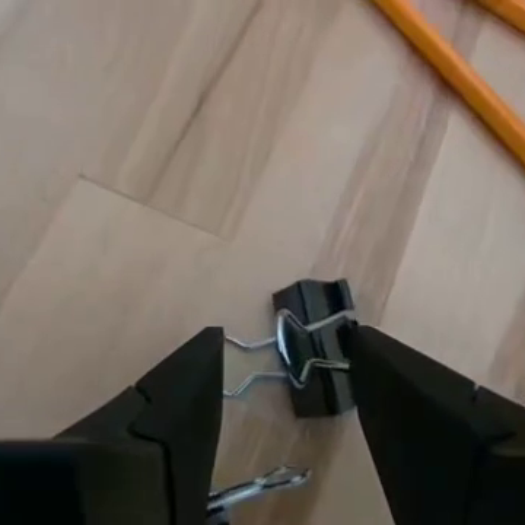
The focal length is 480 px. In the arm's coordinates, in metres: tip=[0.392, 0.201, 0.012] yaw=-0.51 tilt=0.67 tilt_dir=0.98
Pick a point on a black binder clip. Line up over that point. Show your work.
Black binder clip: pixel (311, 358)
Where the gripper would land: (277, 352)
Offset right in the picture ≈ 0.008 m
Offset up in the picture ≈ -0.002 m
Picture right, in the arm's axes = (cos(yaw), sin(yaw)) = (cos(-0.51), sin(-0.51)) = (0.873, -0.488)
Picture up, in the arm's axes = (-sin(yaw), cos(yaw)) = (0.488, 0.873)
Move = offset right × picture right + offset up × picture up = 0.008 × (0.873, -0.488) + (-0.002) × (0.488, 0.873) = (0.006, -0.006) m
Target = tip + move = (0.392, 0.201) + (0.006, -0.006) = (0.398, 0.195) m
Distance to move = √(0.006² + (-0.006)²) = 0.008 m
Lined up before moving (within 0.02 m)? 0.008 < 0.02, so yes
